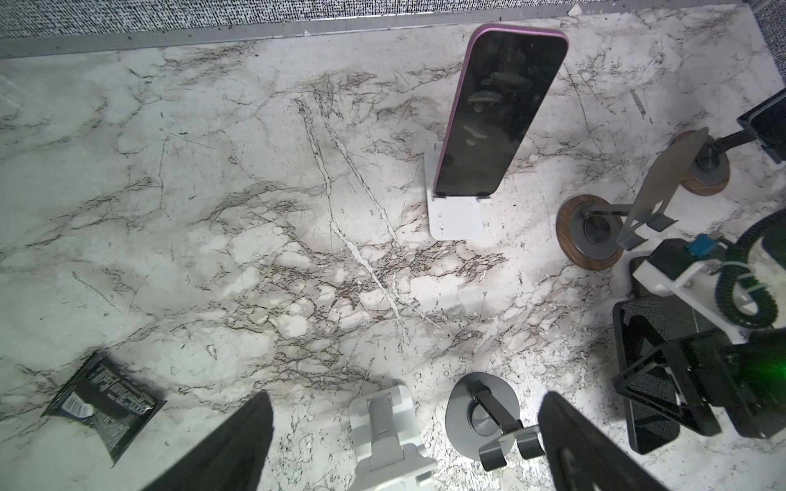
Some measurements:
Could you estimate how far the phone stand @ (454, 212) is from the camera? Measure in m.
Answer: 0.331 m from the camera.
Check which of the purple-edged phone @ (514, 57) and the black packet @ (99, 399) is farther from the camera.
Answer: the black packet
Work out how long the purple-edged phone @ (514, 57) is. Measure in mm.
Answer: Roughly 144 mm.
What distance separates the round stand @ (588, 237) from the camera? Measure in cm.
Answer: About 34.5 cm.
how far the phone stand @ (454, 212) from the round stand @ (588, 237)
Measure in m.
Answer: Just about 0.172 m.
